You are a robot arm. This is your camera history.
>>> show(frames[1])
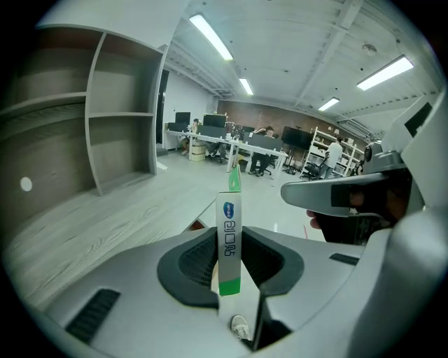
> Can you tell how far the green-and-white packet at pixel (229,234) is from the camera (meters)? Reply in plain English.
I'd say 0.09 meters.
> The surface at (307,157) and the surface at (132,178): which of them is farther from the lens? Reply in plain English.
The surface at (307,157) is further away.
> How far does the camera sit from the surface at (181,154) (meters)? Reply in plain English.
3.18 meters.
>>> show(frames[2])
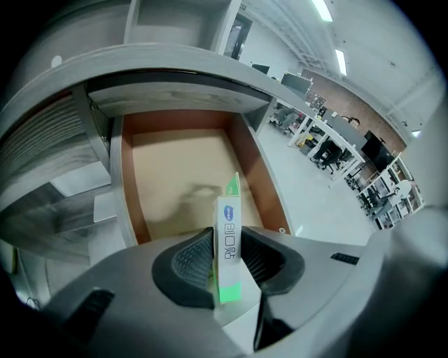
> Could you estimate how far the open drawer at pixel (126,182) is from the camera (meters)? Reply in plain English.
Around 0.08 meters.
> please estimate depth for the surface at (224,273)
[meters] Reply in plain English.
The surface at (224,273) sits about 0.09 meters away.
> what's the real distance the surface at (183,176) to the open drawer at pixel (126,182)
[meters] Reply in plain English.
About 0.08 meters, straight-line.
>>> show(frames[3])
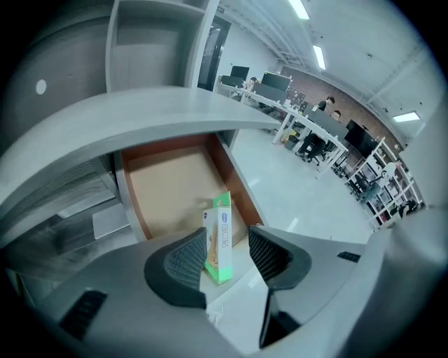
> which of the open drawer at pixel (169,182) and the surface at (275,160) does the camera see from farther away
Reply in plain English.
I think the surface at (275,160).
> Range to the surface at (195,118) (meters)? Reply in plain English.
Roughly 0.09 meters from the viewpoint.
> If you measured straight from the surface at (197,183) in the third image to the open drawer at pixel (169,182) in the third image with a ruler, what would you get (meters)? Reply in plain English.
Best guess: 0.06 meters.
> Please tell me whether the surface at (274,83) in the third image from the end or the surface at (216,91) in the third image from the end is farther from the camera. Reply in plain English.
The surface at (216,91) in the third image from the end lies farther out.
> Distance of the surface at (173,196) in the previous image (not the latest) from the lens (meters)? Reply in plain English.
The depth is 0.14 meters.
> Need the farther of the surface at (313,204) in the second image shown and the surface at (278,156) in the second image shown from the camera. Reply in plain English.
The surface at (278,156) in the second image shown lies farther out.
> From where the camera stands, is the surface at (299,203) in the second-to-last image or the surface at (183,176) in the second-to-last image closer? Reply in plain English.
The surface at (183,176) in the second-to-last image is nearer the lens.
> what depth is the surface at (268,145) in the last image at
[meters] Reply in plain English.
Roughly 1.91 meters from the viewpoint.
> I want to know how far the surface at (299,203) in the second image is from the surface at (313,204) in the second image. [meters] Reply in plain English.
Around 0.28 meters.
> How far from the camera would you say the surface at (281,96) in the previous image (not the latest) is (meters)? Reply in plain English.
0.08 meters, roughly.
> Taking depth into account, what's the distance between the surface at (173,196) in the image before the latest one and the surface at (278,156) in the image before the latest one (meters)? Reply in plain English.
Estimated: 1.66 meters.
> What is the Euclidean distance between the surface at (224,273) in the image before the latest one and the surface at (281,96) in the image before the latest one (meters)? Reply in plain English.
They're about 0.19 meters apart.
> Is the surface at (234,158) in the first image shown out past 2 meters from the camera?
yes
